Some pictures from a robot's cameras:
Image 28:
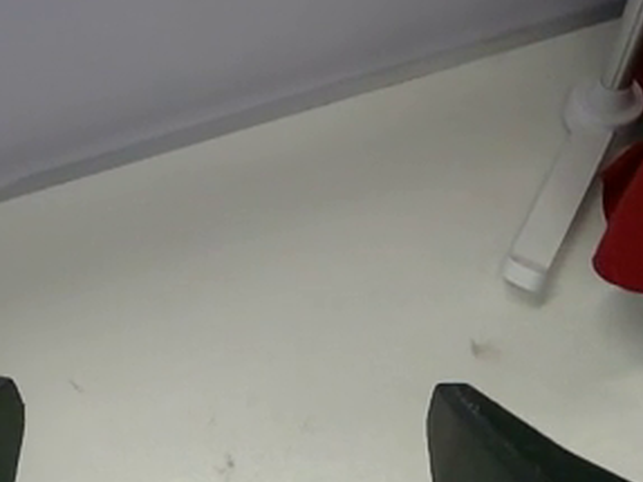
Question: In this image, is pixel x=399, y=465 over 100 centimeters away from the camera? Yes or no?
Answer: No.

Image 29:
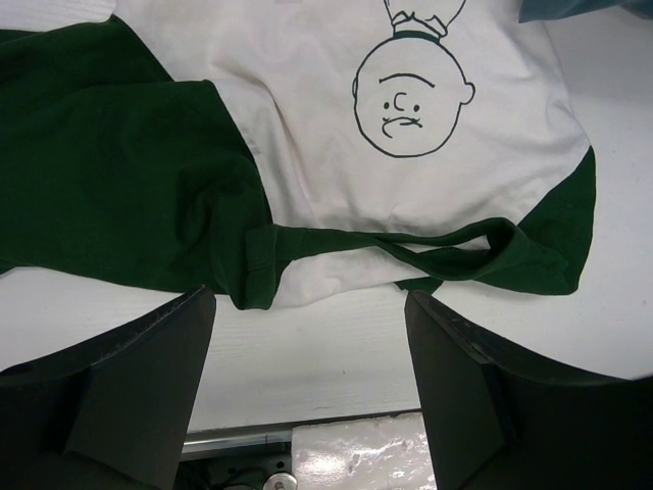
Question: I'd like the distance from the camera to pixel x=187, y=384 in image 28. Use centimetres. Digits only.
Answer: 62.6

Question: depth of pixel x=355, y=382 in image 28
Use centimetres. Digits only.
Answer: 62.0

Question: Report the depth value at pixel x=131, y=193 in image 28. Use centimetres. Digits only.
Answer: 72.7

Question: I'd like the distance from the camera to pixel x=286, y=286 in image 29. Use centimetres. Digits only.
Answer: 32.2

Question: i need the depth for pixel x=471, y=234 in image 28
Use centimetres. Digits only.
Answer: 68.3

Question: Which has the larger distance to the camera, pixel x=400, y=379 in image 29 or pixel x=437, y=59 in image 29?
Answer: pixel x=400, y=379 in image 29

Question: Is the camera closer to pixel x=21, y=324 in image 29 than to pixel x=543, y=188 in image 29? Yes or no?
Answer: Yes.

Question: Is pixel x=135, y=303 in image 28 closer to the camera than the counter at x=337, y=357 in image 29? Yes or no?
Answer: No.

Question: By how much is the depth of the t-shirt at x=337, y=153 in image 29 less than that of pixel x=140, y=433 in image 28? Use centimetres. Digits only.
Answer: 30.6

